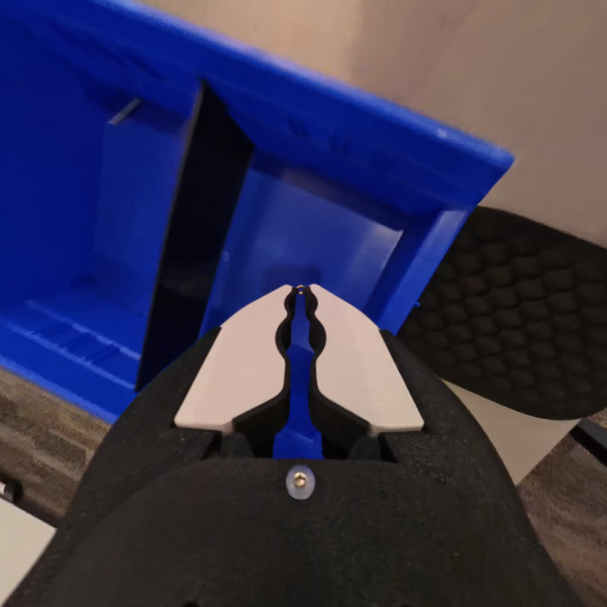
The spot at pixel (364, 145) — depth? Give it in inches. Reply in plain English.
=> The z-distance from the camera to the spot at pixel (364, 145) is 4.7 in.
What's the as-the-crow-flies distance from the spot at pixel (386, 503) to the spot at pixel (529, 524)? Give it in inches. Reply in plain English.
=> The 3D distance between the spot at pixel (386, 503) and the spot at pixel (529, 524) comes to 1.1 in.
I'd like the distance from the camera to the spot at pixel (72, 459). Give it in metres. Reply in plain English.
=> The spot at pixel (72, 459) lies at roughly 1.580 m from the camera.
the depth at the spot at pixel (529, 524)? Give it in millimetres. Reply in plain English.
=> In this image, the depth of the spot at pixel (529, 524) is roughly 48 mm.
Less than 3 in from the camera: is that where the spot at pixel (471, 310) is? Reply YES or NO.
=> NO
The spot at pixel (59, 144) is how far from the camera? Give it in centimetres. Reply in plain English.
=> The spot at pixel (59, 144) lies at roughly 19.1 cm from the camera.
